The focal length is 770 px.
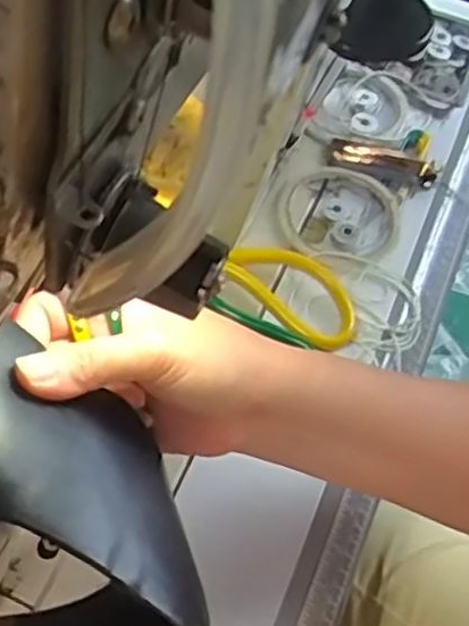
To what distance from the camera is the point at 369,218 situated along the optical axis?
589mm

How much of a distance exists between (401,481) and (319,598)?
10.9cm

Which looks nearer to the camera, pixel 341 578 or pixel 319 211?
pixel 341 578

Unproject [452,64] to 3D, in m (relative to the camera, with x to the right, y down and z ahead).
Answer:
(0.193, -0.220, 0.696)

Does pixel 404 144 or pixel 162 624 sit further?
pixel 404 144

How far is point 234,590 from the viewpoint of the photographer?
0.421 m

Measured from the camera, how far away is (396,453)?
36.5 cm

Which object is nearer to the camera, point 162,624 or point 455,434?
point 162,624

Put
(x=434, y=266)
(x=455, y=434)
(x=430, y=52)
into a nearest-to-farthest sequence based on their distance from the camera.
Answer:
(x=455, y=434), (x=434, y=266), (x=430, y=52)

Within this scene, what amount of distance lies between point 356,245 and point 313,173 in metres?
0.074

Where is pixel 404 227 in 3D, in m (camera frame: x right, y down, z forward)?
(0.129, -0.064, 0.590)

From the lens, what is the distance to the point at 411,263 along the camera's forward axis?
1.882 ft

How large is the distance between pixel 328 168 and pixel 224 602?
340mm

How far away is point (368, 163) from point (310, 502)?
289 mm

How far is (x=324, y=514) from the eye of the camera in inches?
17.33

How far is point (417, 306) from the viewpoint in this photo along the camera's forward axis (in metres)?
0.556

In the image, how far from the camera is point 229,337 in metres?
0.315

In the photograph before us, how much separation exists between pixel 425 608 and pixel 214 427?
335mm

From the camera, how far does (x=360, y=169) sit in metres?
0.607

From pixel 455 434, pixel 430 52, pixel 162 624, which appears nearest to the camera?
pixel 162 624

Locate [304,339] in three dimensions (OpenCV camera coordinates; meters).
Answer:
(0.047, 0.018, 0.515)

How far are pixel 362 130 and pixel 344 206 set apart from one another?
0.085 meters

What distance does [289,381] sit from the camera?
320 mm
